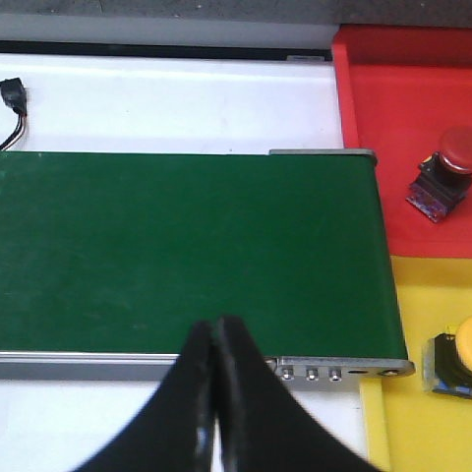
Q: gripper goes 49 centimetres forward, fingertips short of the red button?
A: no
Q: Is the red button offset to the left relative to the end effector?
A: no
